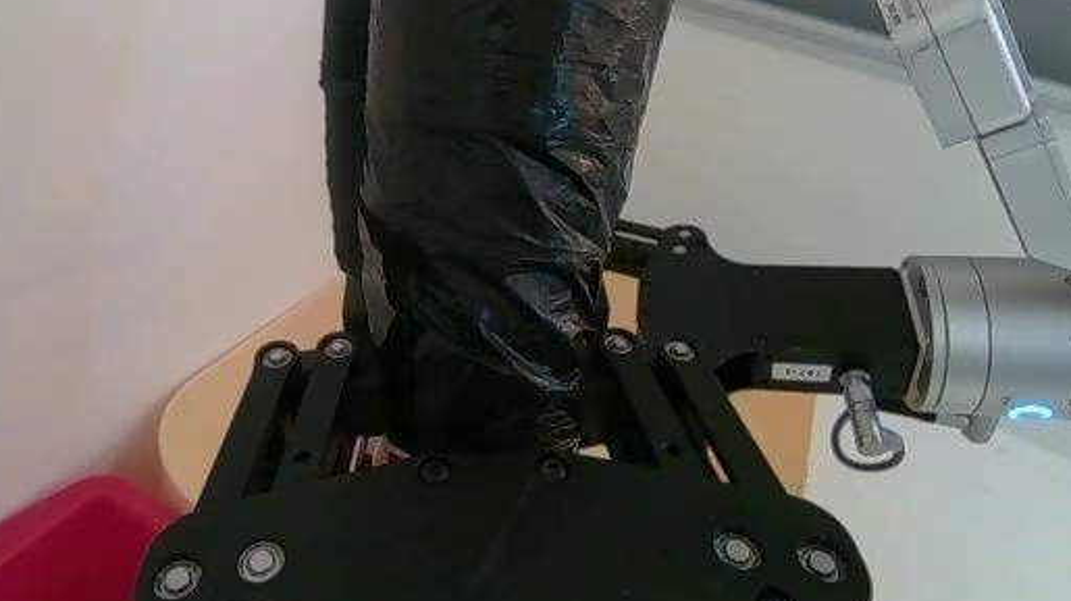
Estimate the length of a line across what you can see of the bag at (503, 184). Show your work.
Physical span ≈ 4.6 cm
Opposite edges: (364, 179), (628, 189)
Apparent span = sqrt((628 - 364)^2 + (189 - 179)^2) = 264 px
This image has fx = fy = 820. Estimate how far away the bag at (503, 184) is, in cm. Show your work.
Distance = focal length * physical span / apparent span = 820 * 4.6 / 264 = 14.3 cm
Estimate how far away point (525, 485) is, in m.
0.119
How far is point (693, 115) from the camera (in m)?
0.794
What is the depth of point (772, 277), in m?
0.308
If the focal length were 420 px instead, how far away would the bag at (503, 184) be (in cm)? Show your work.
Distance = focal length * physical span / apparent span = 420 * 4.6 / 264 = 7.3 cm
